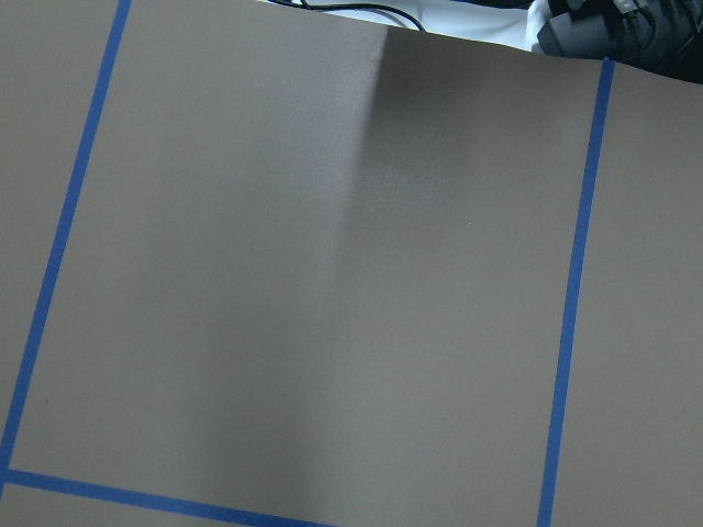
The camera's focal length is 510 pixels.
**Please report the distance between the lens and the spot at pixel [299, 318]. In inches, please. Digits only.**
15.3

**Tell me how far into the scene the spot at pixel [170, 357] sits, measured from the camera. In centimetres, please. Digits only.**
38.2

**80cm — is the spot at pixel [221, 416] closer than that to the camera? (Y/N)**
Y.

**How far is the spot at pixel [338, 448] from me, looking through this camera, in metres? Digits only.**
0.377

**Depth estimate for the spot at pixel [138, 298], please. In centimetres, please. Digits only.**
38.7

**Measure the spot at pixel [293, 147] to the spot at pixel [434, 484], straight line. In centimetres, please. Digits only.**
28.0

